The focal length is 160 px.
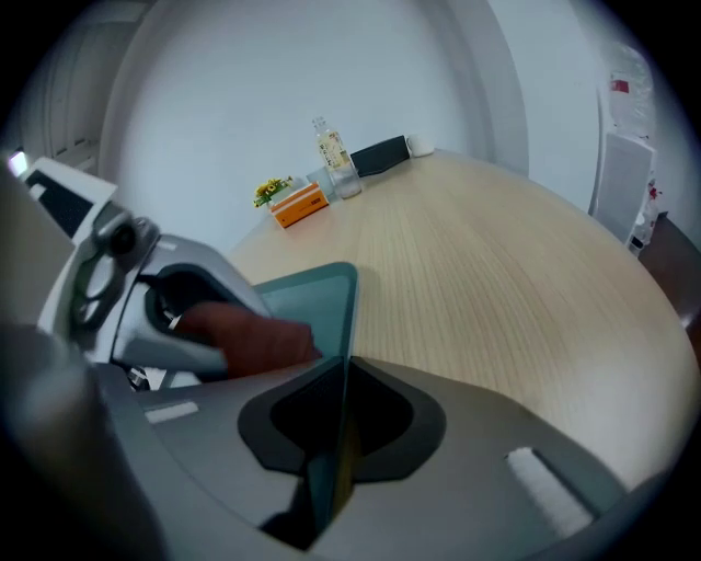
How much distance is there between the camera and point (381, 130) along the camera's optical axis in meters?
0.600

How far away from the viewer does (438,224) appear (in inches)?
7.42

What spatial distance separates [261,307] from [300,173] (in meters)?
0.899

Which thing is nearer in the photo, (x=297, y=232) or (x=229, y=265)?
(x=229, y=265)

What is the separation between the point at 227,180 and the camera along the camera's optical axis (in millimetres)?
800

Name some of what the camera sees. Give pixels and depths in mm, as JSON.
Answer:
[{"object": "teal tray", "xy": [311, 295], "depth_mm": 179}]

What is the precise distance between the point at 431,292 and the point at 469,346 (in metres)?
0.053

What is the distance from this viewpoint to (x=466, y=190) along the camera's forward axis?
224mm

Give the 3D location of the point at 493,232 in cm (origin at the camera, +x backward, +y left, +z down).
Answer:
(-14.0, -15.2, -4.8)

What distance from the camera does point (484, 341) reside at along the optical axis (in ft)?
0.276

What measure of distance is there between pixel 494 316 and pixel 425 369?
61 mm

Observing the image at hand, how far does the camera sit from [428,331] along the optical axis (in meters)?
0.106

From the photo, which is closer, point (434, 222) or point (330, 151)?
point (434, 222)

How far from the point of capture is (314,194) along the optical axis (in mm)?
428

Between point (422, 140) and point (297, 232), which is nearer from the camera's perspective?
point (297, 232)

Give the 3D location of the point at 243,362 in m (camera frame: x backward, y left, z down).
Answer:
(-0.084, 0.065, 0.052)

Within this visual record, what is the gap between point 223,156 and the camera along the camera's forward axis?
0.695 metres

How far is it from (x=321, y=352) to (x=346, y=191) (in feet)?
1.337
